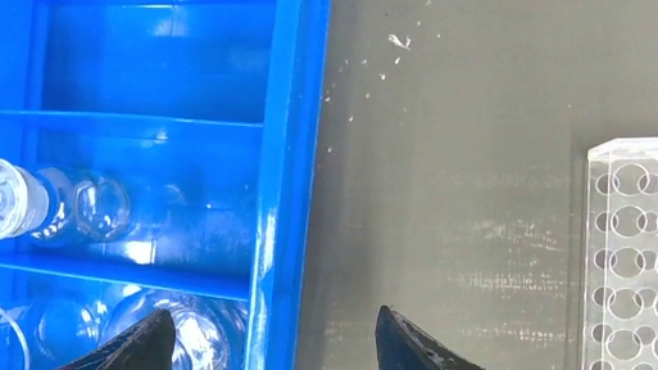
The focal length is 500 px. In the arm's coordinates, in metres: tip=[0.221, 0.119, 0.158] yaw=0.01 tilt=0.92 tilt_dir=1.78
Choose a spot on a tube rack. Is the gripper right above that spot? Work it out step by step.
Tube rack: at (647, 274)
Where the gripper would land: (341, 292)
Gap right in the image ≈ 0.157 m
Gap up in the image ≈ 0.013 m
Image right, in the arm's axes = (cos(yaw), sin(yaw)) = (cos(0.01), sin(0.01)) = (1.000, 0.010)
Image up, in the arm's axes = (-sin(yaw), cos(yaw)) = (-0.010, 1.000)
Move = gap right · image right + gap up · image up = 0.157 · (1.000, 0.010) + 0.013 · (-0.010, 1.000) = (0.157, 0.015) m
Goal = tip + move = (0.221, 0.119) + (0.157, 0.015) = (0.378, 0.134) m
Length of the move = √(0.157² + 0.015²) = 0.158 m
Lined up (within 0.02 m)? 0.158 ≥ 0.02, so no
